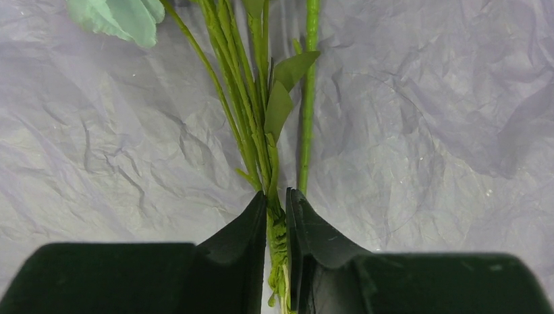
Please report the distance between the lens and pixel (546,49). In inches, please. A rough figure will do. Approximately 5 inches.
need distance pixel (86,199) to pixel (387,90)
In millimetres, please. It comes to 174 millimetres.
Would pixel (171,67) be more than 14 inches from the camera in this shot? No
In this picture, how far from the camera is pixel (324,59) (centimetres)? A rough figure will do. Roughly 14 centimetres.
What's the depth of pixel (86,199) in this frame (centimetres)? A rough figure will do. Around 16 centimetres.
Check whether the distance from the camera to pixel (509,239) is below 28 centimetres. Yes
